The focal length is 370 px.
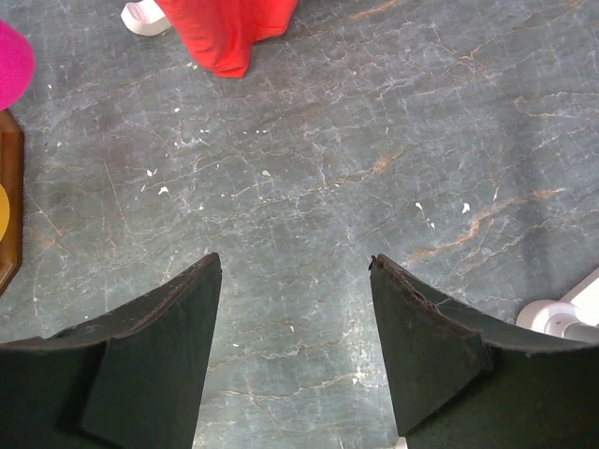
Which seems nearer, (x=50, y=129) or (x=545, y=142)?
(x=545, y=142)

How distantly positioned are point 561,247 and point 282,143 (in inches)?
11.83

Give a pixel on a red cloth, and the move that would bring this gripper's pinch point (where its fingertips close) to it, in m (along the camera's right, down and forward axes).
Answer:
[225, 28], offset (-0.066, -0.196, 0.180)

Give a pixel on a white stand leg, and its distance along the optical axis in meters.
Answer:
(562, 318), 0.320 meters

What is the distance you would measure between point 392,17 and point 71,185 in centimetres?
39.7

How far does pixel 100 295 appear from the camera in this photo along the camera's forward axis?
38.2cm

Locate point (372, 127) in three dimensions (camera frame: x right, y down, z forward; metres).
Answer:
(0.078, -0.103, 0.384)

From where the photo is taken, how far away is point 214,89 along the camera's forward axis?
1.309 ft

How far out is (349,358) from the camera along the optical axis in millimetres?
361

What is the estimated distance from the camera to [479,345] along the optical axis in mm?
64

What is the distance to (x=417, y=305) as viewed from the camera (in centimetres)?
9.4

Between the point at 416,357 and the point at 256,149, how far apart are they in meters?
0.32

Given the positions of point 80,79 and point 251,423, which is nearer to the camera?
point 251,423

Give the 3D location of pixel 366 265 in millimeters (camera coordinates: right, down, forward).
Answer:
(68, 40, 369)

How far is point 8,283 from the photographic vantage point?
389 mm

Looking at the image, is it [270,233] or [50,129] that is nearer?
[270,233]

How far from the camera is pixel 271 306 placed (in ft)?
1.22

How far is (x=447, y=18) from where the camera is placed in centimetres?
39.2

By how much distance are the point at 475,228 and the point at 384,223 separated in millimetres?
92
